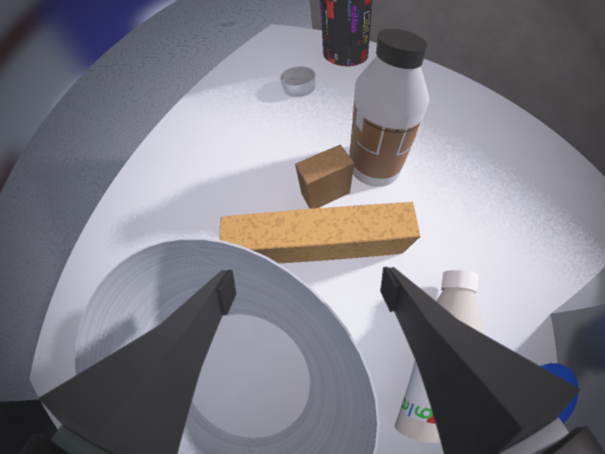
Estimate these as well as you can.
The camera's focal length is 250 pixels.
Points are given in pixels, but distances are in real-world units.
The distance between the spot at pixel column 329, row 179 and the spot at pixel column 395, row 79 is 8.8 cm.
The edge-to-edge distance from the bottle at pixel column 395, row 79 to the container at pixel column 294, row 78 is 9.9 cm.
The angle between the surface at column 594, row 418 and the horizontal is 90 deg.
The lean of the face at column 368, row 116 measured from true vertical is 0 deg.
